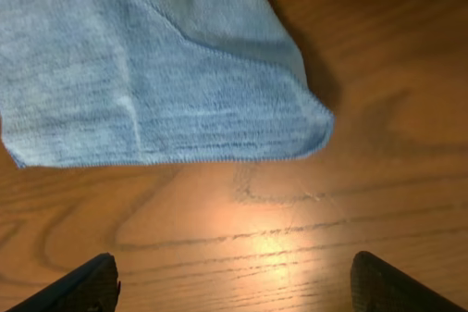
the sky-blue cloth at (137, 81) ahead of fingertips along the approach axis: 15.2 cm
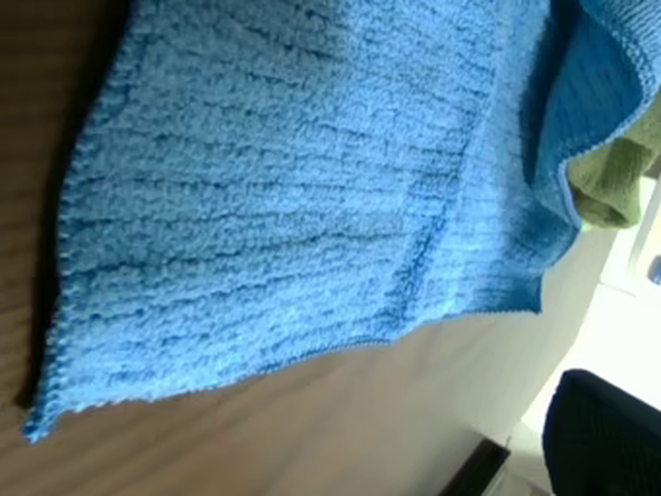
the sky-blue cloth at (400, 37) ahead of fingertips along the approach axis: 8.9 cm
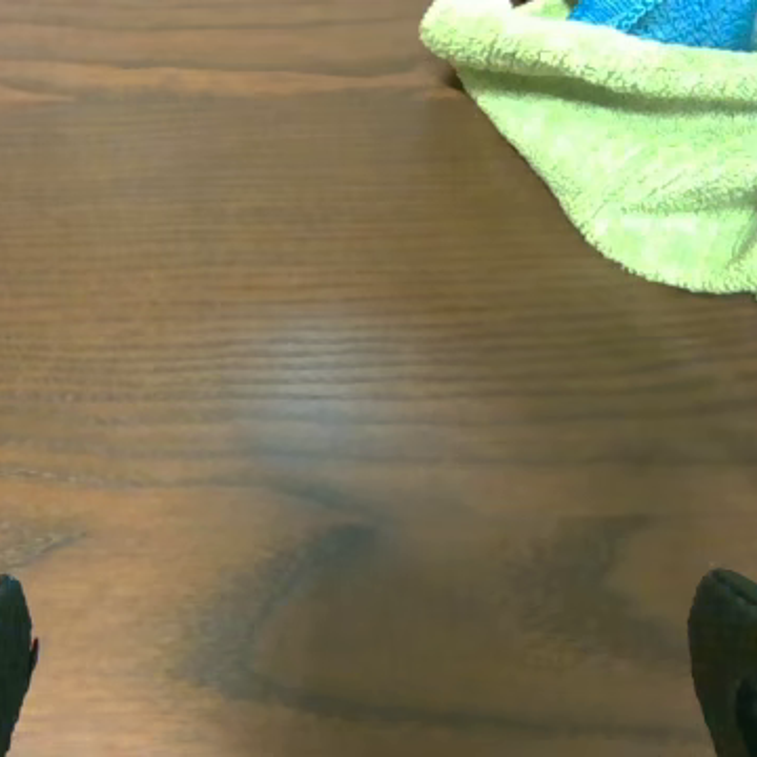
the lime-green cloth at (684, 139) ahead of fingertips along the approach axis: 15.9 cm
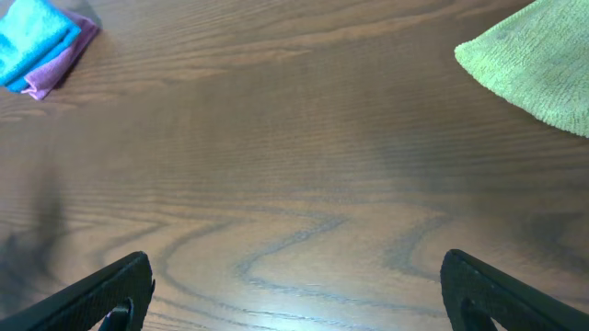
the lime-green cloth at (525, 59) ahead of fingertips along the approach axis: 16.3 cm
